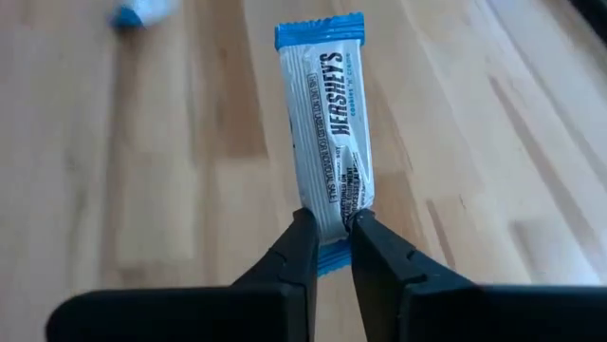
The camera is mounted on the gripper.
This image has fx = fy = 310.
(1) i need the depth for the spot at (78,187)
(A) 8 centimeters
(B) 16 centimeters
Solution: (B) 16 centimeters
(2) depth from camera for the spot at (235,115)
(A) 19 centimeters
(B) 38 centimeters
Solution: (A) 19 centimeters
(3) i need the depth for the spot at (273,275)
(A) 41 centimeters
(B) 22 centimeters
(C) 12 centimeters
(D) 6 centimeters
Solution: (D) 6 centimeters
(4) i need the depth for the spot at (78,115)
(A) 5 centimeters
(B) 17 centimeters
(C) 10 centimeters
(D) 32 centimeters
Solution: (B) 17 centimeters
(5) From where this photo was taken, how far away is the spot at (73,292)?
(A) 5 centimeters
(B) 14 centimeters
(C) 8 centimeters
(D) 3 centimeters
Solution: (B) 14 centimeters
(6) How far does the spot at (78,115) sit from the spot at (73,292)?
(A) 5 centimeters
(B) 10 centimeters
Solution: (B) 10 centimeters
